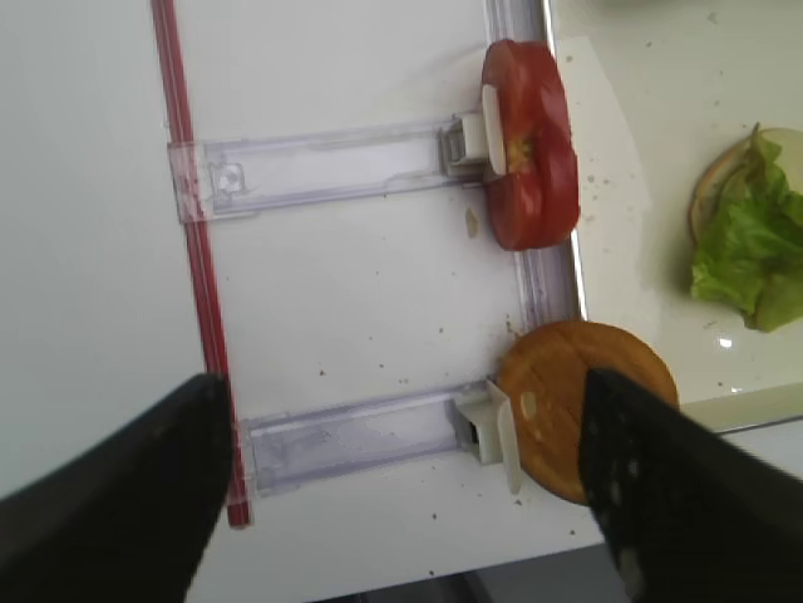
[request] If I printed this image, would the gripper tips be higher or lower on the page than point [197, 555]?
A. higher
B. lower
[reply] A
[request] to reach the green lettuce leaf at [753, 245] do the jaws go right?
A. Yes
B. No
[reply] A
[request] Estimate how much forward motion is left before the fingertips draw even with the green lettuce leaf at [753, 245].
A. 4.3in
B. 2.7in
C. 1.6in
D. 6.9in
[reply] D
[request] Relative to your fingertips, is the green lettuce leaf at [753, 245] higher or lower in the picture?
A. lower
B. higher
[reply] B
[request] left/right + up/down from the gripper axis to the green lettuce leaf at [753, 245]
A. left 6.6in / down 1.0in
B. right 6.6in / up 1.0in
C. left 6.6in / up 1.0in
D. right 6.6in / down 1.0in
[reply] D
